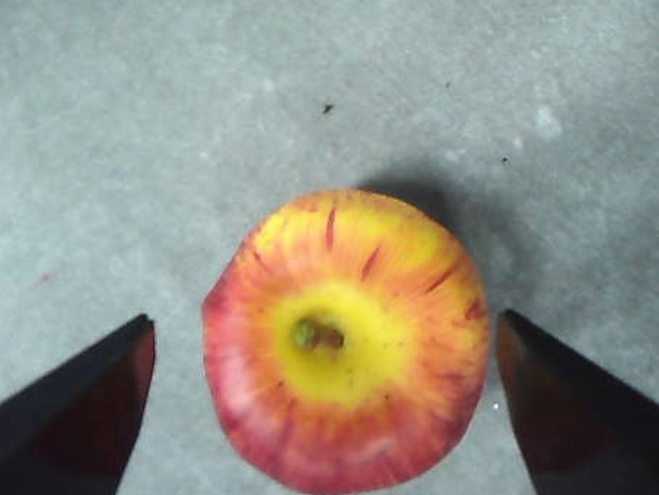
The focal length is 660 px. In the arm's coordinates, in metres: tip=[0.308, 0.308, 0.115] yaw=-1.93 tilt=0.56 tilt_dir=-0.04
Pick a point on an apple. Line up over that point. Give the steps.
Apple: pixel (346, 339)
Where the gripper would land: (346, 327)
Offset right in the image: about -0.001 m
Offset up in the image: about -0.003 m
Image right, in the arm's axes = (cos(yaw), sin(yaw)) = (cos(-1.93), sin(-1.93)) = (-0.352, -0.936)
Image up, in the arm's axes = (-sin(yaw), cos(yaw)) = (0.936, -0.352)
Move = offset right * image right + offset up * image up = -0.001 * (-0.352, -0.936) + (-0.003) * (0.936, -0.352) = (-0.002, 0.002) m
Target = tip + move = (0.308, 0.308) + (-0.002, 0.002) = (0.306, 0.310) m
Distance to move = sqrt((-0.002)^2 + 0.002^2) = 0.003 m
Lined up before the move (within 0.02 m)? 0.003 < 0.02, so yes
